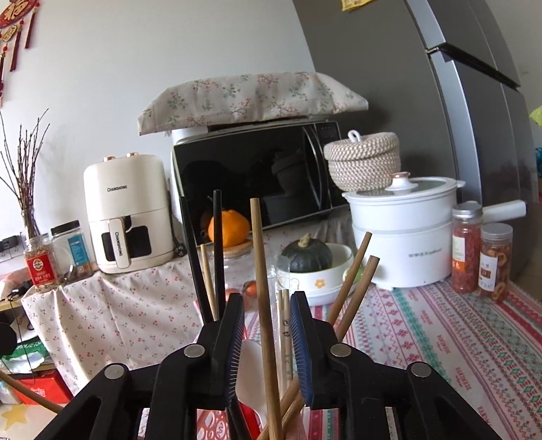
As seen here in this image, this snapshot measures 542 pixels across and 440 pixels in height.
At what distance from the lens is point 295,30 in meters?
0.974

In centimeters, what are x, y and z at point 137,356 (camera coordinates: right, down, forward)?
(-35.6, 36.3, 57.0)

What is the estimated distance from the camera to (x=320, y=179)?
2.316ft

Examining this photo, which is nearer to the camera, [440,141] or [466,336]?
[466,336]

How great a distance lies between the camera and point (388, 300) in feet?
1.369

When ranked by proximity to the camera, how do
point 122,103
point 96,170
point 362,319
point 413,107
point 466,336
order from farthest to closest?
1. point 122,103
2. point 413,107
3. point 96,170
4. point 362,319
5. point 466,336

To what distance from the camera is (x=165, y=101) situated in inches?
19.94

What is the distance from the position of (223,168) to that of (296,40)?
0.819 m

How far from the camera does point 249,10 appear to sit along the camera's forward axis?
2.943 ft

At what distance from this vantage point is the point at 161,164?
0.668m

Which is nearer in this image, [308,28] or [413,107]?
[413,107]

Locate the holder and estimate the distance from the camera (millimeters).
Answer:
(209, 430), 219 millimeters

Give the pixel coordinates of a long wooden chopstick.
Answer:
(261, 259)

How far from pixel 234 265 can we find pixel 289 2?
1.242m

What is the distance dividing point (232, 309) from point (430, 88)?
0.740 meters

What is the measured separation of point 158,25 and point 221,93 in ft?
2.065

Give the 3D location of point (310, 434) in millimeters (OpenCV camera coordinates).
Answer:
(41, 216, 199)

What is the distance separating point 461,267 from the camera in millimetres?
355

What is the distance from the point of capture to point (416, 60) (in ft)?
1.800
